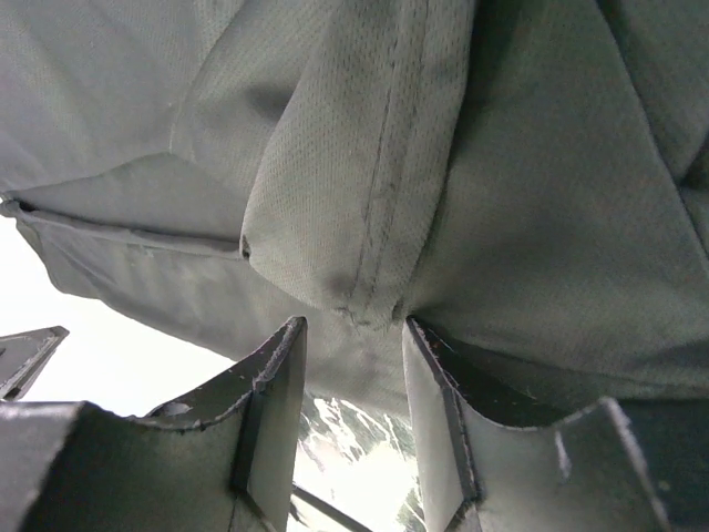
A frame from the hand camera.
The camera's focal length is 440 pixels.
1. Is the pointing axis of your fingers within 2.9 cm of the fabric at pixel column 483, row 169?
no
